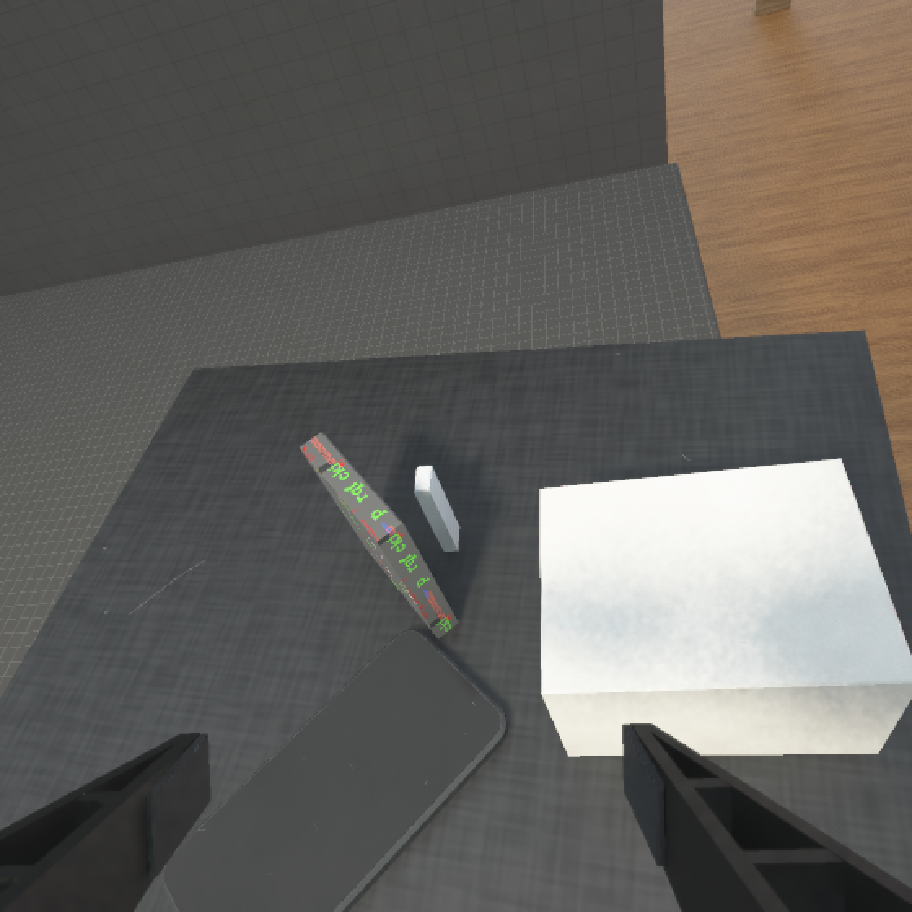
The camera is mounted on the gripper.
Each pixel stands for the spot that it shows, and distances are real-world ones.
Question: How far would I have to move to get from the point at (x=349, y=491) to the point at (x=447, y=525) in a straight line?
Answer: ~73 mm.

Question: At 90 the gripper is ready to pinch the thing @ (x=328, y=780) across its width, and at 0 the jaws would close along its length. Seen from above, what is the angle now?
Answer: ~42 deg.

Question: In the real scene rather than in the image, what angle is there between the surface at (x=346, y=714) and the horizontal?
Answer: ~0 deg.

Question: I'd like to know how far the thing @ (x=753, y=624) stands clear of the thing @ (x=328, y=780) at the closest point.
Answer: ~25 mm.

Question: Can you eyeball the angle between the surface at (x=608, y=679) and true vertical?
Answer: ~89 deg.

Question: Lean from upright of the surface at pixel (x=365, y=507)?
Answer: ~89 deg.

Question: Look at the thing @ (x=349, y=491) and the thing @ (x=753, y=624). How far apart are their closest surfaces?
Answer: ~51 mm.

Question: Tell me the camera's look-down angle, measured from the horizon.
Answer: ~48 deg.

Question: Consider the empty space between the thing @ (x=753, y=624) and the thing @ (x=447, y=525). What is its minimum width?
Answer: ~56 mm.

